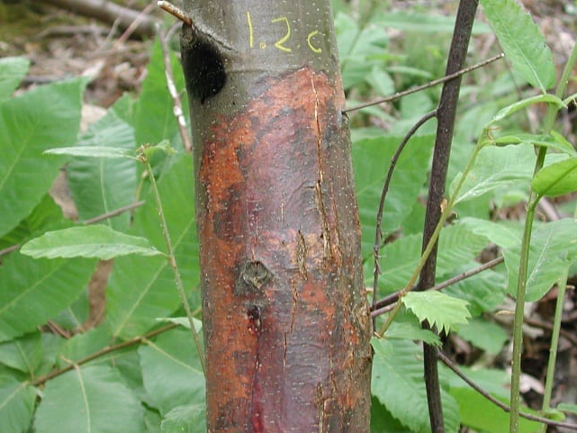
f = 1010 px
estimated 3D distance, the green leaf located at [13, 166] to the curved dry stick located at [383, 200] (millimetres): 290
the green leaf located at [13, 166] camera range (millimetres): 734
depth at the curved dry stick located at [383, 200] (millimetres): 591
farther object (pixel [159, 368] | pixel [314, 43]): pixel [159, 368]
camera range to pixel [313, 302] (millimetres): 501
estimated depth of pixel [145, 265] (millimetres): 681
